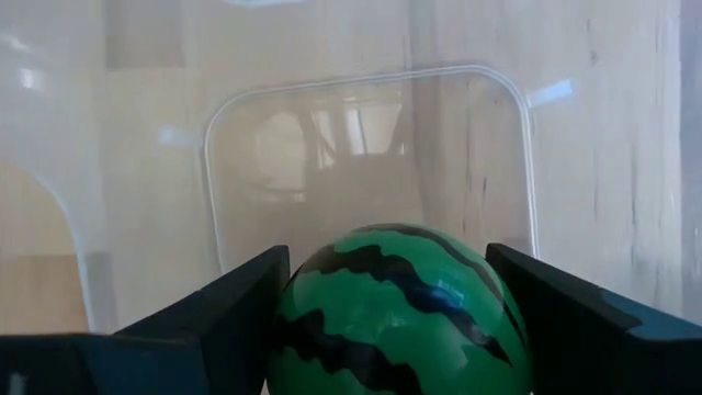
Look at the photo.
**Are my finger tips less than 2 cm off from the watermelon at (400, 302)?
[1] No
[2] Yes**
1

